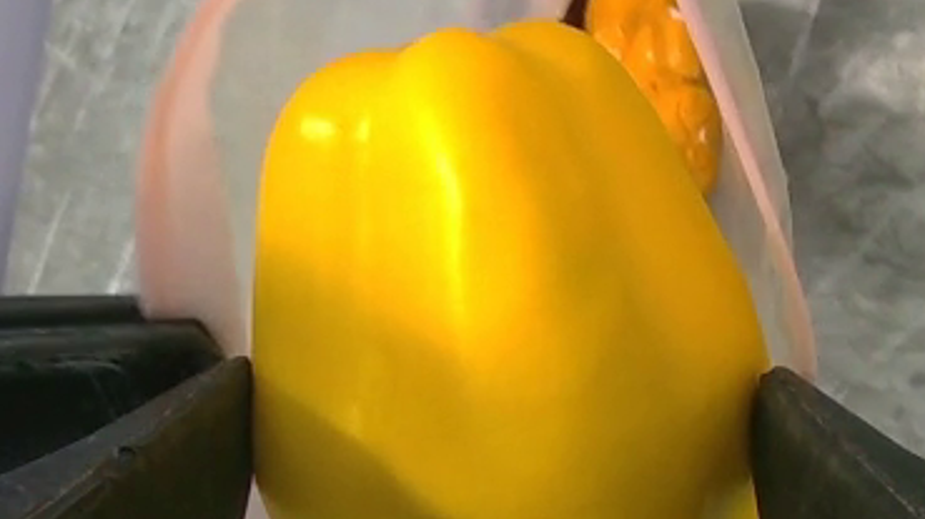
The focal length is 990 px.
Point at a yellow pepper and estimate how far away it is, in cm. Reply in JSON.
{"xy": [512, 354], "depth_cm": 11.9}
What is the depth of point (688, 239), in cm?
13.7
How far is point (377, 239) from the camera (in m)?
0.13
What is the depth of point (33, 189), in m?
0.65
